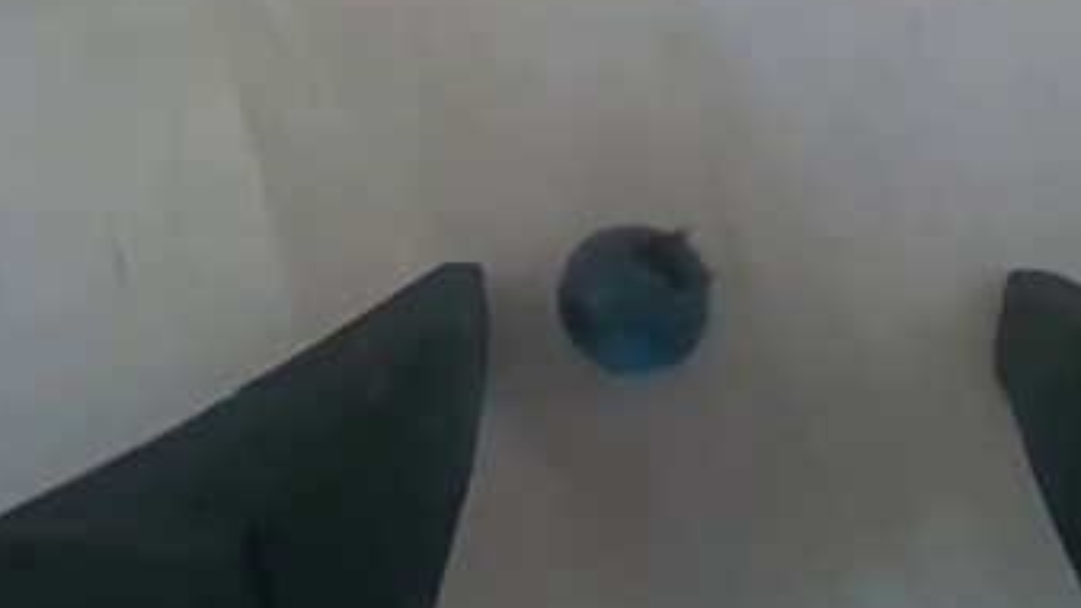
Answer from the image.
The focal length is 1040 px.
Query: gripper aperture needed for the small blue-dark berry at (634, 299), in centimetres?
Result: I'd say 1.5 cm.
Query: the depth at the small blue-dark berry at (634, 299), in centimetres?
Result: About 10.1 cm from the camera.
